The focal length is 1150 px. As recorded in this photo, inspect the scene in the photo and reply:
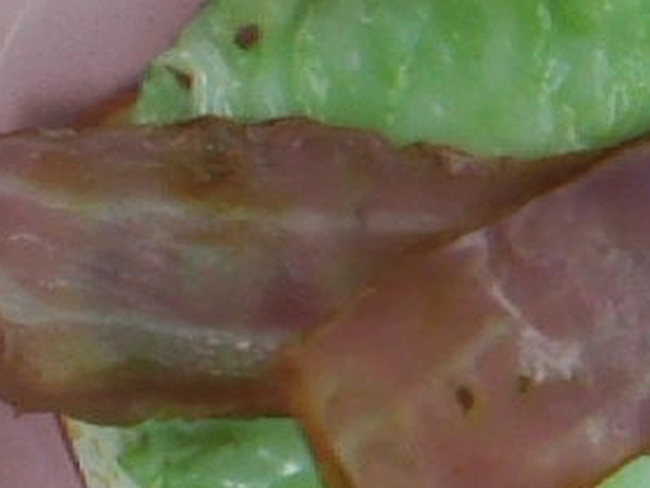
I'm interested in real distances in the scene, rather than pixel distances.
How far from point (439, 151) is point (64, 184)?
0.179 feet

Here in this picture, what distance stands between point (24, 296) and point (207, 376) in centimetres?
2.9

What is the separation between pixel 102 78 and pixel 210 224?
1.49 inches

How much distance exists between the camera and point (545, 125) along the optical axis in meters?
0.172

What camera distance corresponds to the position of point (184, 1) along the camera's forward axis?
0.628ft

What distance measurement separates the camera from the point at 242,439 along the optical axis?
0.172 m

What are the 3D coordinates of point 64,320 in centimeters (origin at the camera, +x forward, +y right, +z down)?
(17.0, -3.7, 1.1)

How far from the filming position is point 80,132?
17.2cm

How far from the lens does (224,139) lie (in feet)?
0.555

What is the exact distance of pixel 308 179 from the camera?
0.555 feet

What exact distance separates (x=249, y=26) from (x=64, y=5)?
33 millimetres

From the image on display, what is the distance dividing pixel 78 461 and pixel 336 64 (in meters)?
0.071

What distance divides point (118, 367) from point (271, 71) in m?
0.048

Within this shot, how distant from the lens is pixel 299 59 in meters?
0.171

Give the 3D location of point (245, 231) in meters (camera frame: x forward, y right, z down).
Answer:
(0.168, -0.011, -0.002)

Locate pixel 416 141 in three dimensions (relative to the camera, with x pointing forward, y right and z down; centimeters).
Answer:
(17.2, 1.4, -1.5)

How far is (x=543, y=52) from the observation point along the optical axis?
0.172 meters

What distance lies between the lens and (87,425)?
177 mm
